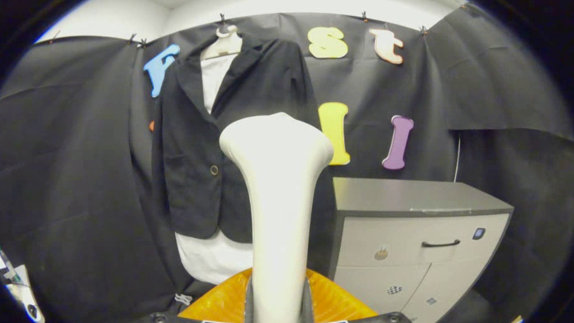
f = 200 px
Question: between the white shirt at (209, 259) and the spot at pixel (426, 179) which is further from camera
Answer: The spot at pixel (426, 179)

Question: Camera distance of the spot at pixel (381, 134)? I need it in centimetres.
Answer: About 87.3 centimetres

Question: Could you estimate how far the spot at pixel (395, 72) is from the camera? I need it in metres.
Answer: About 0.813 metres

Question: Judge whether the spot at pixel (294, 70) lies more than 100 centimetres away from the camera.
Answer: No

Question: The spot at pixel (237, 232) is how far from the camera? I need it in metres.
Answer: About 0.449 metres

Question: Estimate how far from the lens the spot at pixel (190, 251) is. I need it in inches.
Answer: About 18.1 inches

